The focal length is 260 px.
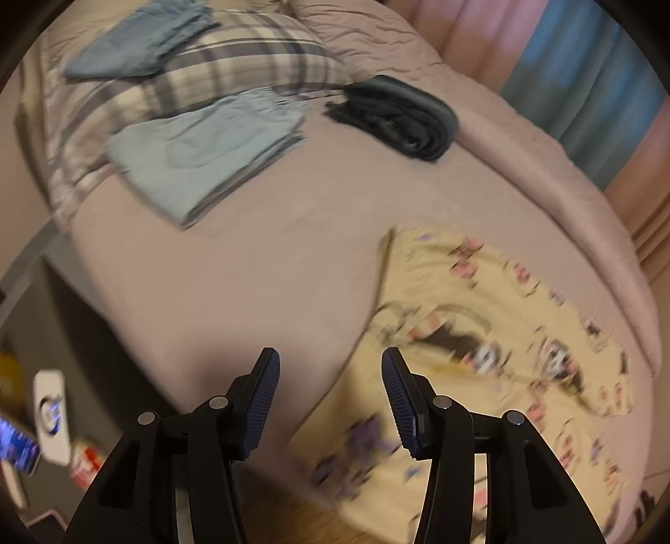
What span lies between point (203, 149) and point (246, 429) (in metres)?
0.284

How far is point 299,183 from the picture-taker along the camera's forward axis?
27.5cm

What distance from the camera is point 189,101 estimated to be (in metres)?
0.261

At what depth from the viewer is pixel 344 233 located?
0.816ft

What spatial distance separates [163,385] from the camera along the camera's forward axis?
14.8cm

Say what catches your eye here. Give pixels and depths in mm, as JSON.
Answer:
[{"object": "mauve bed", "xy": [260, 268], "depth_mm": 208}, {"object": "yellow cartoon-print pants", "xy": [494, 335], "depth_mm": 220}]

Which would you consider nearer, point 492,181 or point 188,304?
point 188,304

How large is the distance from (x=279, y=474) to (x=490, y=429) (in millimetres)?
134

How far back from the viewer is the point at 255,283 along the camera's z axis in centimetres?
20.0

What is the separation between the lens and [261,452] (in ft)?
0.457

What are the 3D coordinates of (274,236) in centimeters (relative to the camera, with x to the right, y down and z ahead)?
(-5.4, -4.6, 22.8)

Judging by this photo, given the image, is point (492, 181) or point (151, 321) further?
point (492, 181)

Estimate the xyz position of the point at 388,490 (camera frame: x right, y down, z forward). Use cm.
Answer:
(3.7, 13.8, 13.3)

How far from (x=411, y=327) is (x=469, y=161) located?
449 millimetres

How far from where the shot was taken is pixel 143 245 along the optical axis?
190 millimetres

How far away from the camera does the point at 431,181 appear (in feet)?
1.142

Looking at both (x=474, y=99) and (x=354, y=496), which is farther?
(x=474, y=99)

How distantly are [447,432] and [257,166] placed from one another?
0.936 feet
